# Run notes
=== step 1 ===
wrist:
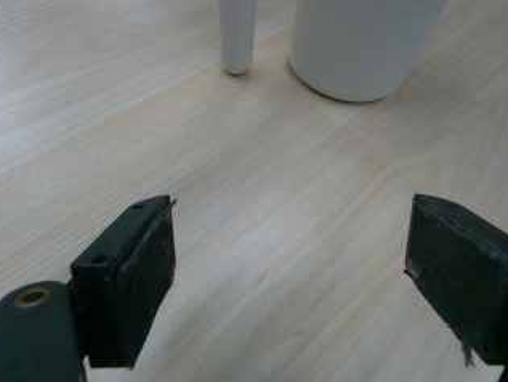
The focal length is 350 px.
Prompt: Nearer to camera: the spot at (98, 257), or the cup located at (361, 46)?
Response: The spot at (98, 257).

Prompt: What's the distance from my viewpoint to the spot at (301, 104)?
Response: 0.190 m.

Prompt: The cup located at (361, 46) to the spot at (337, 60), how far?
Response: 0.013 m.

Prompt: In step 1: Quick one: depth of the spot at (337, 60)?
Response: 0.177 m.

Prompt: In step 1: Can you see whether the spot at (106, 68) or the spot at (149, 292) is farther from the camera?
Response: The spot at (106, 68).

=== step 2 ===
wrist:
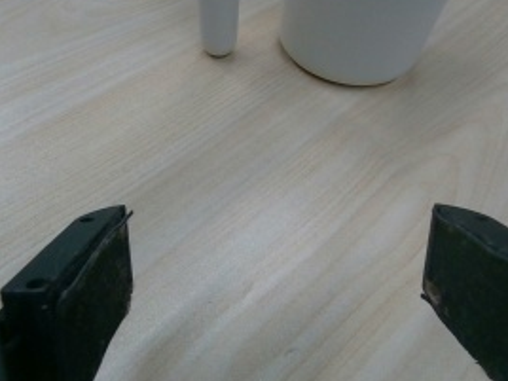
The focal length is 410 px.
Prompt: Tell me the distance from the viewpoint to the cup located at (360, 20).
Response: 0.174 m.

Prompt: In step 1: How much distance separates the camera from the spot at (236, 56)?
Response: 0.187 m.

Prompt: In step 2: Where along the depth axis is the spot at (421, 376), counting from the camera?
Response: 0.122 m.

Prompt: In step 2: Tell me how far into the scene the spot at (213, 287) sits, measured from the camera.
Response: 0.133 m.

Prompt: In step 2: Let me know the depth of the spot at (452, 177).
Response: 0.170 m.

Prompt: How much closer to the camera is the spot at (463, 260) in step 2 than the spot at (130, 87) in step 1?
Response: 0.107 m.

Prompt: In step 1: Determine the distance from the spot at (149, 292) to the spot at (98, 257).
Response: 0.018 m.

